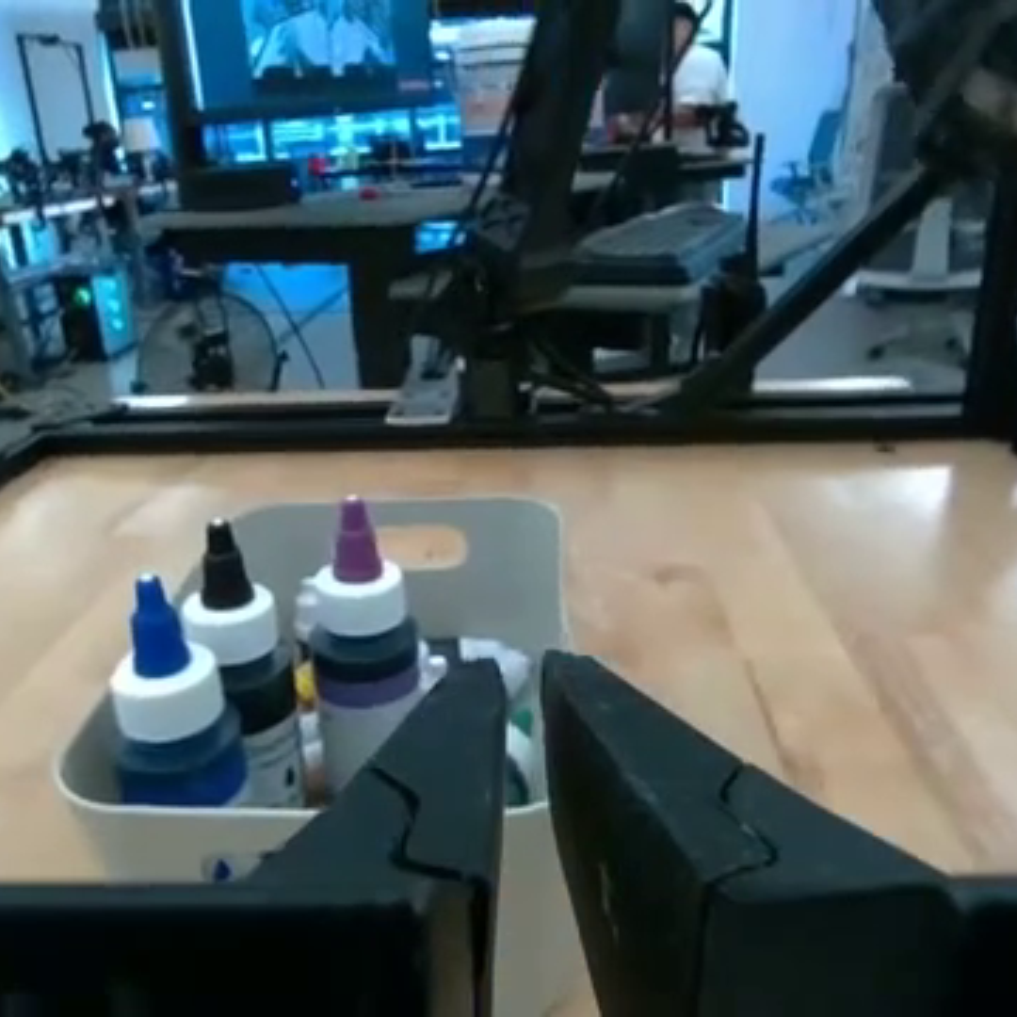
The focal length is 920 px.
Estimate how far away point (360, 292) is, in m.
1.104
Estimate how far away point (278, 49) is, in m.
1.237
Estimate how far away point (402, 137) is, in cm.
140.6
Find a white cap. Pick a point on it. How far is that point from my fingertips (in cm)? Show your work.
Where the fingertips would meet: pixel (513, 679), depth ~ 11.0 cm
White cap: pixel (168, 707), depth ~ 22.6 cm
Ahead = object depth - fingertip depth = 22.6 - 11.0 = 11.6 cm
Right of the fingertips ~ -7.4 cm
Down from the fingertips ~ 2.7 cm
Straight-line distance = sqrt(ahead**2 + right**2 + down**2) = sqrt(11.6**2 + (-7.4)**2 + 2.7**2) = 14.0 cm
